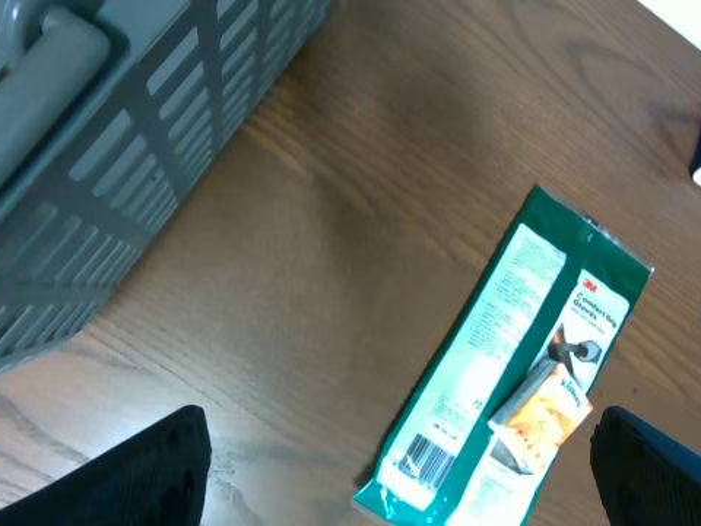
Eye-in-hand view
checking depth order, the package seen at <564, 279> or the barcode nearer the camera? The nearer one is the barcode.
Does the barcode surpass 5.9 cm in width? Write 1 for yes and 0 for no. 0
